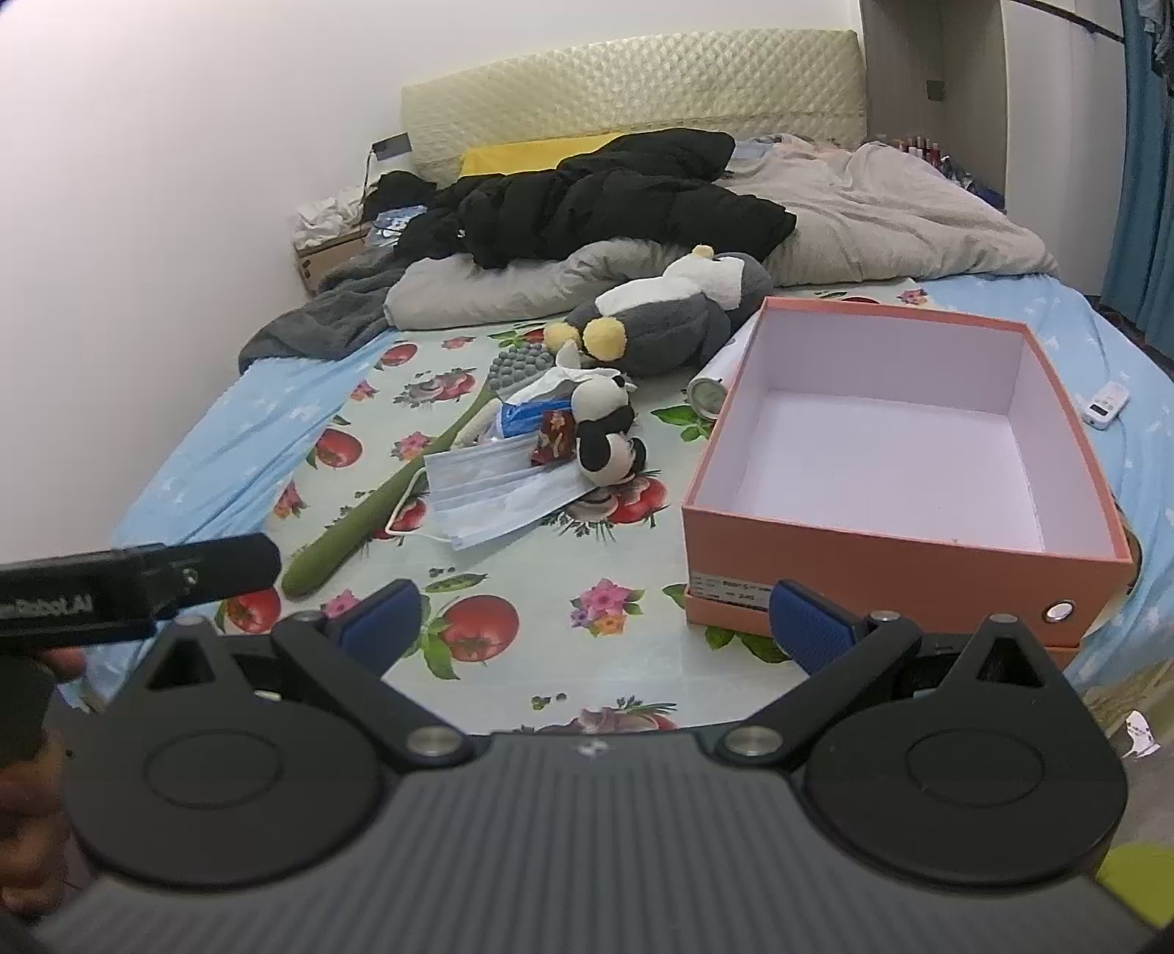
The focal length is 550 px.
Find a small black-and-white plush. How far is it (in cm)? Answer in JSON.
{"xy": [609, 455], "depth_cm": 48.9}
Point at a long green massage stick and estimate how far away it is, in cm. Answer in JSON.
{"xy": [320, 561], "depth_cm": 48.6}
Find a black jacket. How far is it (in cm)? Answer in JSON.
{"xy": [650, 183], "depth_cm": 79.4}
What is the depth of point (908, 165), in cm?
107.9
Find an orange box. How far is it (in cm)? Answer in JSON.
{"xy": [890, 459], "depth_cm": 48.3}
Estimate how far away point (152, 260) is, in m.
1.142
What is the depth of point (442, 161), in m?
1.905
